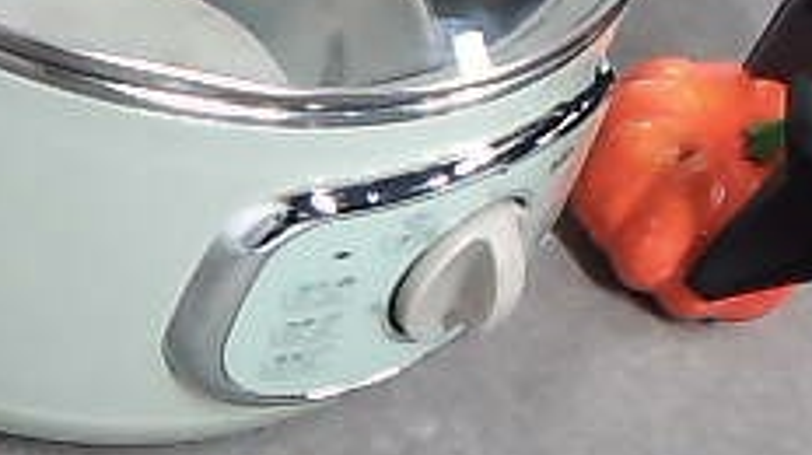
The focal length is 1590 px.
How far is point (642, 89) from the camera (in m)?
0.47
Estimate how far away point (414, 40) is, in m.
0.44
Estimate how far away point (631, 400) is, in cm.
46.7
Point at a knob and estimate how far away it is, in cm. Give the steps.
Location: (463, 288)
Edge pixels: (412, 337), (526, 224)
Size in the image = sqrt((526 - 412)^2 + (337 - 224)^2) = 161 px
Physical size: about 3.6 cm
Depth = focal length * physical size / size in the image = 1590 * 3.6 / 161 = 35.6 cm
